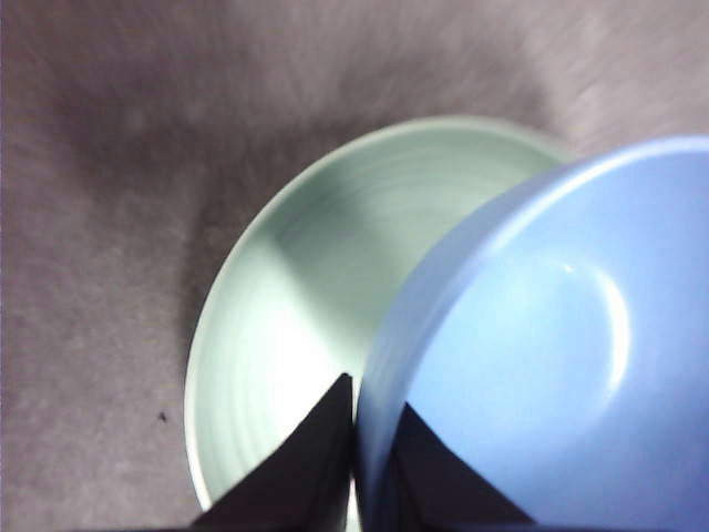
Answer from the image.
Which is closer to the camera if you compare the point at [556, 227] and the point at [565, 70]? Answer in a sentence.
The point at [556, 227] sits closer.
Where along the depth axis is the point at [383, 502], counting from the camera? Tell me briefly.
Around 8.8 centimetres.
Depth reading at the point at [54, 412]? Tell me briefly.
About 17.6 centimetres.
